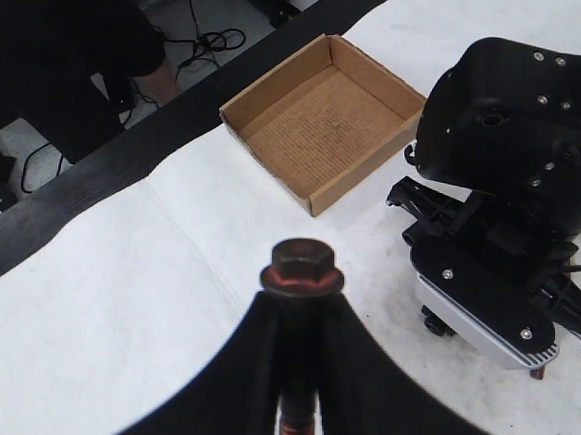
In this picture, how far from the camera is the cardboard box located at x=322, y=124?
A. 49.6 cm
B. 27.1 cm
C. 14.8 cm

A

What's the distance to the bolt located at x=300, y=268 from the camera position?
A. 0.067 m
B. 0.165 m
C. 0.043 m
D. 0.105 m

D

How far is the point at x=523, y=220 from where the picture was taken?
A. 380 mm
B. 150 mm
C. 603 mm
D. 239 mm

D

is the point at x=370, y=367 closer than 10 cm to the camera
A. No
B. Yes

B

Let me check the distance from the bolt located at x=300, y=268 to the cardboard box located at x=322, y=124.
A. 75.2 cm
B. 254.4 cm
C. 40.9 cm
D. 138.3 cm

C

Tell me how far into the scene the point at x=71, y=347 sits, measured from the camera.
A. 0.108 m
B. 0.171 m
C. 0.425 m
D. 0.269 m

C

